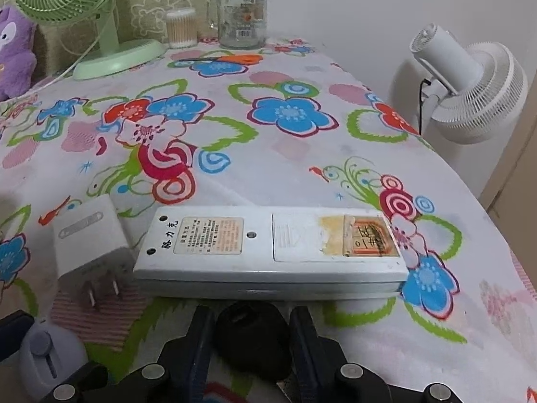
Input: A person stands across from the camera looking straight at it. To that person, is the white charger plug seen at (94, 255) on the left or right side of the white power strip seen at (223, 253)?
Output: Right.
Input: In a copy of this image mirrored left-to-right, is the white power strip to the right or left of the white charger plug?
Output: Left.
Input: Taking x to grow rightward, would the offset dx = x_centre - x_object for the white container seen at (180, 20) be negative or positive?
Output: Positive.
